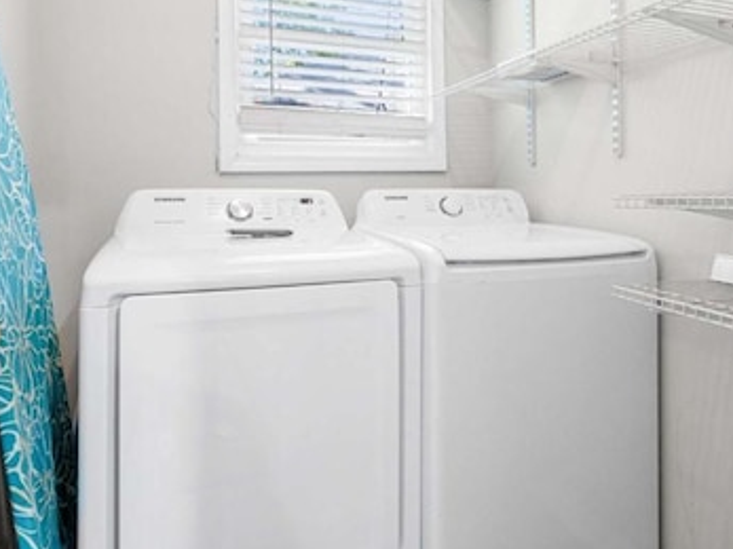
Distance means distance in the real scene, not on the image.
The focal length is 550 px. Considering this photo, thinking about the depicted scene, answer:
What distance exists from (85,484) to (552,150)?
1.72m

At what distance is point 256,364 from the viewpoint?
4.08 feet

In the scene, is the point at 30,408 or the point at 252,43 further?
the point at 252,43

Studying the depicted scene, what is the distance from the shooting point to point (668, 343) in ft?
5.11

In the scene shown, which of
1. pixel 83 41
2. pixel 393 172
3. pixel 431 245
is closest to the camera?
pixel 431 245

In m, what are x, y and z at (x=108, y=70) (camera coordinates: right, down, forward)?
(-0.88, -0.71, 1.85)

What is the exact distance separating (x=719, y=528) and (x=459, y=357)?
83 centimetres

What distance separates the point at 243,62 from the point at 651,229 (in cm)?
153

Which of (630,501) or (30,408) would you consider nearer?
(30,408)

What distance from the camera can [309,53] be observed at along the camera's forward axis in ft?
6.87

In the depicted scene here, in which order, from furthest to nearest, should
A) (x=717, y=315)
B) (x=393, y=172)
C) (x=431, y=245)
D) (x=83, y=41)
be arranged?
(x=393, y=172), (x=83, y=41), (x=431, y=245), (x=717, y=315)

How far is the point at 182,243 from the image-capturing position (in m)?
1.62

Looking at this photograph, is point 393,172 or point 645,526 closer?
point 645,526

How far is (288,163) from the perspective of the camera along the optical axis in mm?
2084

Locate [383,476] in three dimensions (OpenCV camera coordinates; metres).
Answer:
(0.04, 0.47, 1.38)

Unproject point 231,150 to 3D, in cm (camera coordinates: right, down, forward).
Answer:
(-50, -47, 201)

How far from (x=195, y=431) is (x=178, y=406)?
7 centimetres

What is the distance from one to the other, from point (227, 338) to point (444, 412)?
0.54 meters

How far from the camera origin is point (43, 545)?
3.72 feet

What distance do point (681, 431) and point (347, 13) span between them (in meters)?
1.86

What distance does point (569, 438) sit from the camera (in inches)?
57.9

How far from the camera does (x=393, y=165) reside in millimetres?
2223

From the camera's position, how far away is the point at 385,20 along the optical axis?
2.18 metres
